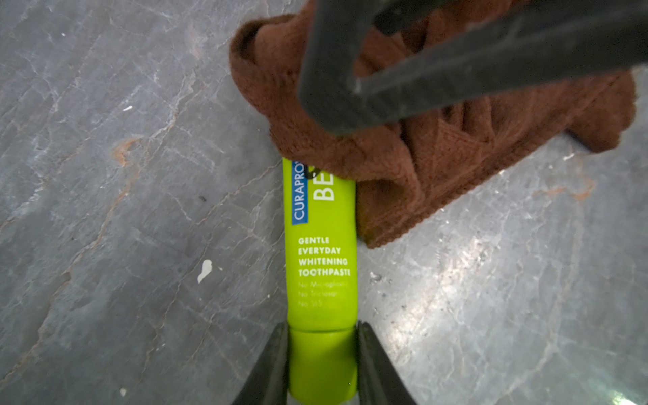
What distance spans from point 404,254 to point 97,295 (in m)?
0.163

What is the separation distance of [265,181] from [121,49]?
129 mm

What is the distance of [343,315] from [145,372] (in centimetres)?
10.7

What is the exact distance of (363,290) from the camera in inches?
4.58

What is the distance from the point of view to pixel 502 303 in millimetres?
114

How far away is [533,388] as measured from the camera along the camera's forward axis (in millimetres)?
107

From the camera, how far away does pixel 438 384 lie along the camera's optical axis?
108mm

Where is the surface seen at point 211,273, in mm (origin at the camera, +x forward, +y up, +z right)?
(120, -34, -58)

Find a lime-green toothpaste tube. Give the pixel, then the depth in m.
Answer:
[321, 252], 0.090 m

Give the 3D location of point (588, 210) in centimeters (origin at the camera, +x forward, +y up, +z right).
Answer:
(12.0, -0.3, 14.2)

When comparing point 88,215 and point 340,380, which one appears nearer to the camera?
point 340,380

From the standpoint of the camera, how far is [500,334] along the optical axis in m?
0.111

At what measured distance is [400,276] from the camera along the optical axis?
0.117 meters

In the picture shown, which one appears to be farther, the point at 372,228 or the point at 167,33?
the point at 167,33

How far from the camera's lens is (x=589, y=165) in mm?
124

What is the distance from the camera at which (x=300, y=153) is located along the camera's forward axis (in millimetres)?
92

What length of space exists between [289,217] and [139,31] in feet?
0.527
